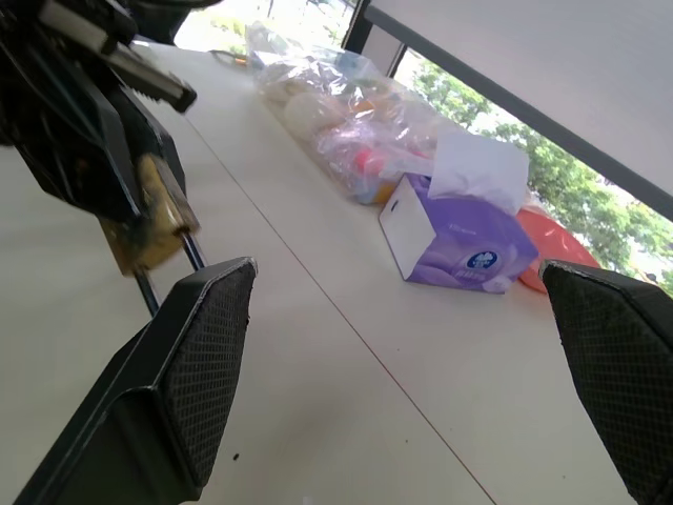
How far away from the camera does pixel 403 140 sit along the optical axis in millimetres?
461

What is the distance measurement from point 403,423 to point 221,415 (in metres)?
0.22

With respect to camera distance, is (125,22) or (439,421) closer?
(125,22)

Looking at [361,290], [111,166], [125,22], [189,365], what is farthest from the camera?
[361,290]

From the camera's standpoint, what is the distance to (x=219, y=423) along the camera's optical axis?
0.07m

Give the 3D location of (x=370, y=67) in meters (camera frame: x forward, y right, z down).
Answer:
(0.554, 0.050, -0.250)

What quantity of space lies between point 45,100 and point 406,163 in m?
0.34

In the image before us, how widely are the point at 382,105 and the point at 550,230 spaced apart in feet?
0.81

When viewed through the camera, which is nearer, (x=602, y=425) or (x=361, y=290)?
(x=602, y=425)

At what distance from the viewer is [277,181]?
45.5 centimetres

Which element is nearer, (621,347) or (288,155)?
(621,347)

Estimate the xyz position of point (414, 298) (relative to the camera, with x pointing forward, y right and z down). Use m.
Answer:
(0.386, 0.076, 0.042)

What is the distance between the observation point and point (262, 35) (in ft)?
1.89

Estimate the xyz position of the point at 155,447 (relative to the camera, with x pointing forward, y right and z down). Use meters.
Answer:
(0.060, -0.026, 0.029)

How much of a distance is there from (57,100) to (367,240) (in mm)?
342

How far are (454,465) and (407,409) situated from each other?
0.04 m

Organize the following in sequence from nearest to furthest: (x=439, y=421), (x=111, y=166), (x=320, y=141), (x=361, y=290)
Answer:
(x=111, y=166) → (x=439, y=421) → (x=361, y=290) → (x=320, y=141)

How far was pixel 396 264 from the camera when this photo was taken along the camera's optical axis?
415mm

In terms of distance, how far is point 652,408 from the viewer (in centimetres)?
6.4

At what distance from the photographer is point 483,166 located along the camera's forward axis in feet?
1.27

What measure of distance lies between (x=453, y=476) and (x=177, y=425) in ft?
0.80

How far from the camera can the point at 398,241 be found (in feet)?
1.35

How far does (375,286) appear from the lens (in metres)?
0.37
